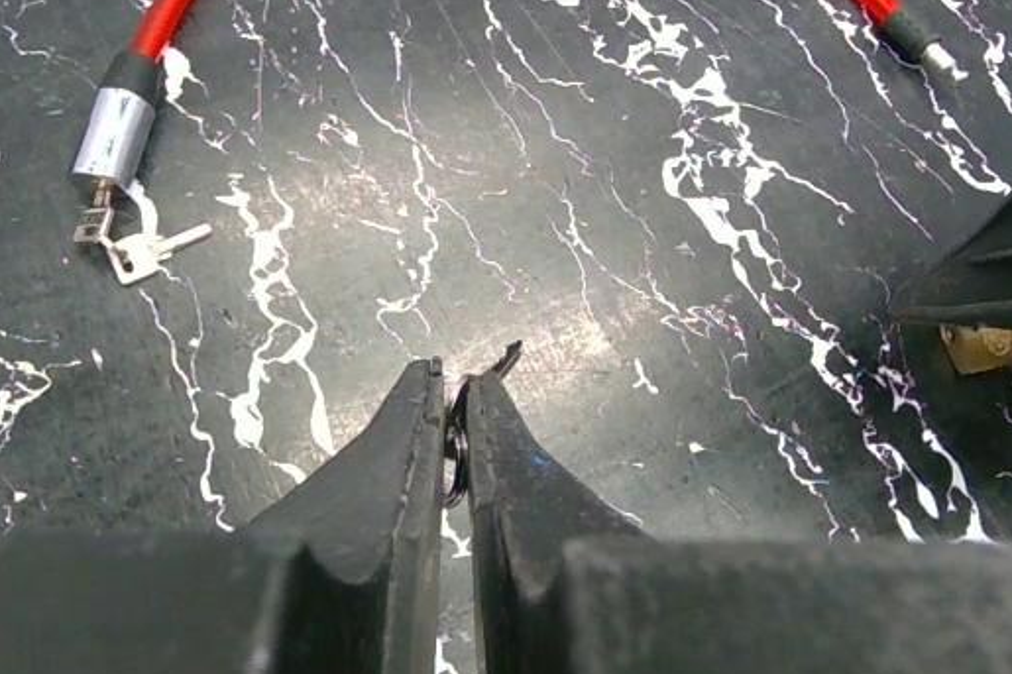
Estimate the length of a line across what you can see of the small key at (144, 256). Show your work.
Physical span: about 3.6 cm
Edge pixels: (112, 265), (201, 241)
Span in pixels = sqrt((201 - 112)^2 + (265 - 241)^2) = 92 px
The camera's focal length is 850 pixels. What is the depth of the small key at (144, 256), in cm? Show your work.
Distance = focal length * physical span / span in pixels = 850 * 3.6 / 92 = 33.3 cm
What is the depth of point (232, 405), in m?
0.329
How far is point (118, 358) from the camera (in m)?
0.331
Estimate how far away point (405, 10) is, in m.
0.404
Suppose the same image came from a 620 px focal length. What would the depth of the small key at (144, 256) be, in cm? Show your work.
Distance = focal length * physical span / span in pixels = 620 * 3.6 / 92 = 24.3 cm
